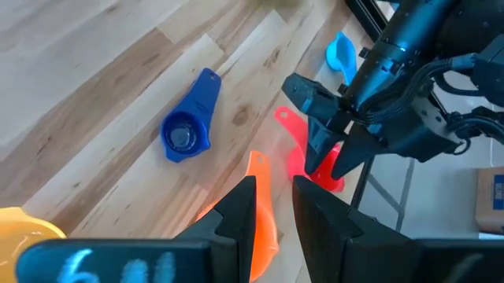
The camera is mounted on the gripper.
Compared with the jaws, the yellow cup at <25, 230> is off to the left.
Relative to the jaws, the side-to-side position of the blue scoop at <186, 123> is nine centimetres to the left.
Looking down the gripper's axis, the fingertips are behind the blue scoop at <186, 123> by nineteen centimetres.
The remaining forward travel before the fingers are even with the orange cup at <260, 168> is seventeen centimetres.
